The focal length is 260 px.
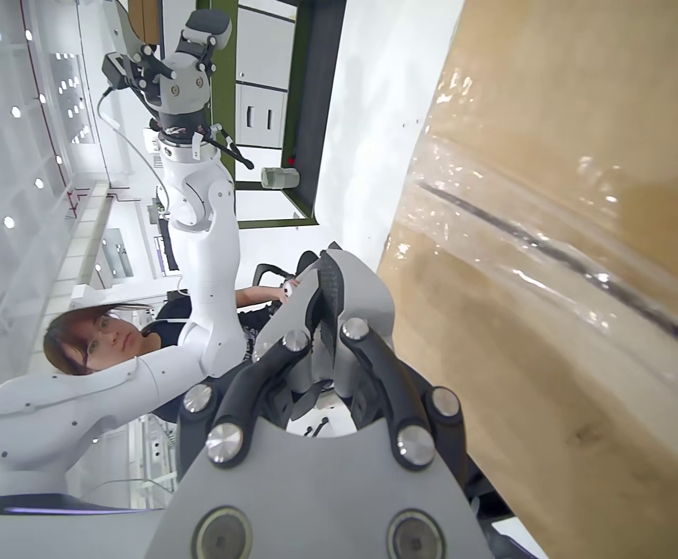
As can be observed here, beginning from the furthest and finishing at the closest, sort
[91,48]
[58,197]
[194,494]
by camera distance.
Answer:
[58,197]
[91,48]
[194,494]

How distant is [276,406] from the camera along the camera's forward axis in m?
0.077

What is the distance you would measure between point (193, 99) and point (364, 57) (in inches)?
9.92

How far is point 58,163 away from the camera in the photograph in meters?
4.971

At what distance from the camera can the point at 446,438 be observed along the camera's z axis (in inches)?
2.37

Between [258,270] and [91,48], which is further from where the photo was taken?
[91,48]

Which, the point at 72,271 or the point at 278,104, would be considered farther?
the point at 72,271

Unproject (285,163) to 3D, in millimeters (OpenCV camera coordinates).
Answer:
(-184, -441, 1051)

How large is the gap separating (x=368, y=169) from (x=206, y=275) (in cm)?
31.6

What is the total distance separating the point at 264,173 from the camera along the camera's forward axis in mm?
957

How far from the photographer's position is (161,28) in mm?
1025

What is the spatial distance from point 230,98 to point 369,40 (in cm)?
34.7

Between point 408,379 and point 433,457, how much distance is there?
0.82 inches

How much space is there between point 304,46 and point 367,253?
31.80 inches

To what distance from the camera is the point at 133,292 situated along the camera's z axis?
5109 millimetres

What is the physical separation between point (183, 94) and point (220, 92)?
318 millimetres

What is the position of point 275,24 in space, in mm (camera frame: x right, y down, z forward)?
(-278, -1279, 1242)

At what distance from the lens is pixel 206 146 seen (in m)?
0.327

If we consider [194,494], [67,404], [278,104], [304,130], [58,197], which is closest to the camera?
[194,494]

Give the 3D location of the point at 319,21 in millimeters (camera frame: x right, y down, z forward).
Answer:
(-27, -773, 740)

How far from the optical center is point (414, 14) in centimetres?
28.0

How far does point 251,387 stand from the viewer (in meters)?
0.071

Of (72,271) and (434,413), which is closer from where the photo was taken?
(434,413)
